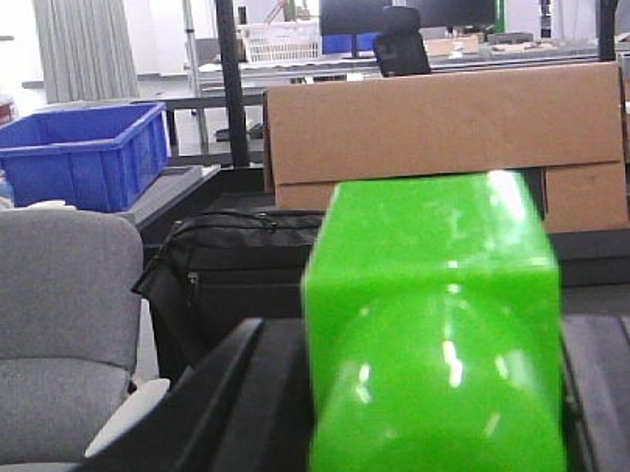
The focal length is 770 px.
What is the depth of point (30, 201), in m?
1.402
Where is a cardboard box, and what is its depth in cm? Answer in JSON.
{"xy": [532, 117], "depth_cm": 96.2}
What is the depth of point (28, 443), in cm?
114.4
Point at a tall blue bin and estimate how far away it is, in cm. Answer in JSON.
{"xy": [94, 159], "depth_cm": 142.9}
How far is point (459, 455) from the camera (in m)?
0.076
